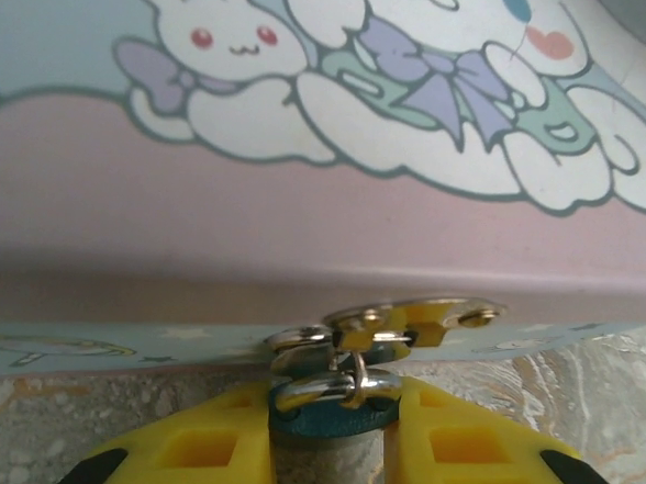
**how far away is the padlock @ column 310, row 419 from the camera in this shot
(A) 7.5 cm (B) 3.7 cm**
(A)

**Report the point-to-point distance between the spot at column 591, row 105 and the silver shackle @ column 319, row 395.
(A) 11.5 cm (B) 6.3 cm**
(B)

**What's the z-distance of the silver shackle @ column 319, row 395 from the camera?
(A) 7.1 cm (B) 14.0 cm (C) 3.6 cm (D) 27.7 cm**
(A)

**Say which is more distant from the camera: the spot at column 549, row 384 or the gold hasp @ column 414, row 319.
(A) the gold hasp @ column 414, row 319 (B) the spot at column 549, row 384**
(B)

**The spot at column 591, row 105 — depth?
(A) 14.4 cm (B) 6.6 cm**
(B)

